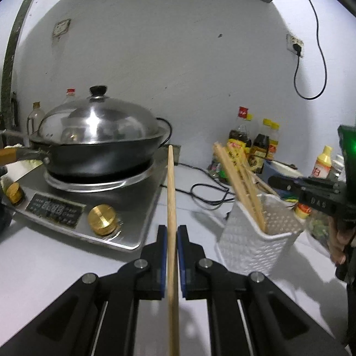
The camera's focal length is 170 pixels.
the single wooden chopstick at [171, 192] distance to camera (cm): 15.4
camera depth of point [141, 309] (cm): 17.3
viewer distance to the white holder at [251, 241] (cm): 19.6
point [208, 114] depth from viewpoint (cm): 58.0
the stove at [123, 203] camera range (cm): 26.2
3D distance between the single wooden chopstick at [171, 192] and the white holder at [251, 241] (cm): 13.2
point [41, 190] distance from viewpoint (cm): 24.7
